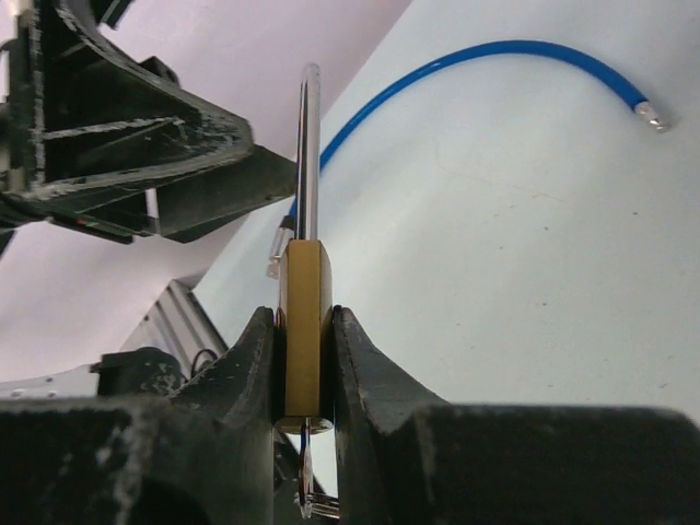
Prompt: Estimate depth: the spot at pixel (195,219). Measure in inches. Answer in a sentence.
Response: The camera is 8.5 inches from the spot at pixel (195,219).

Prompt: How much further from the camera does the spot at pixel (485,236) appear to be than the spot at pixel (561,450)? Measure in inches. Answer in a sentence.
Response: It's 15.2 inches deeper.

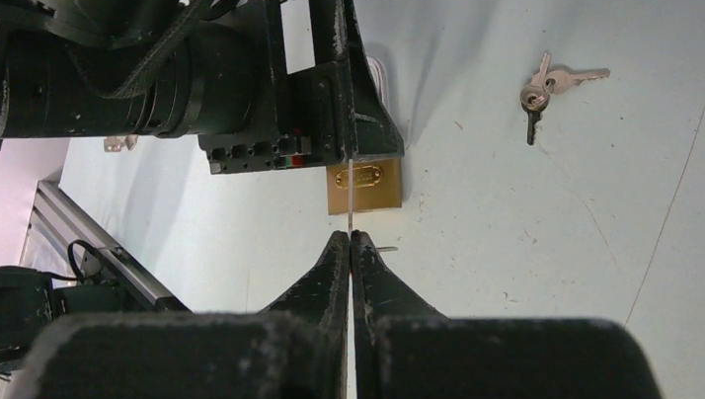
Prompt: Estimate depth: the spot at pixel (42,223). Measure in inches. Answer in a sentence.
Response: The camera is 24.6 inches from the spot at pixel (42,223).

Prompt: How much further from the camera does the spot at pixel (497,140) appear to be than the spot at pixel (606,152)? Measure in inches. Answer in a sentence.
Response: It's 1.3 inches deeper.

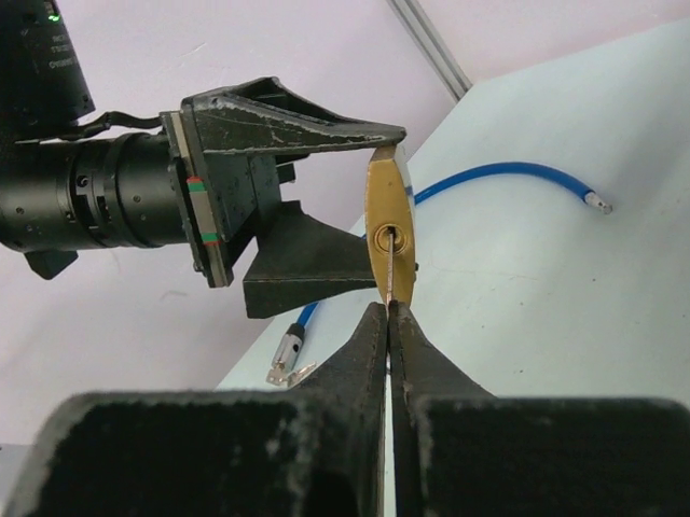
Prompt: Estimate depth: the spot at pixel (159,256). Measure in inches. Answer in a sentence.
Response: The camera is 26.7 inches from the spot at pixel (159,256).

Prompt: How much further from the camera does the spot at pixel (409,58) appear to be than the spot at pixel (533,330)? Measure in inches. Answer in a sentence.
Response: It's 18.7 inches deeper.

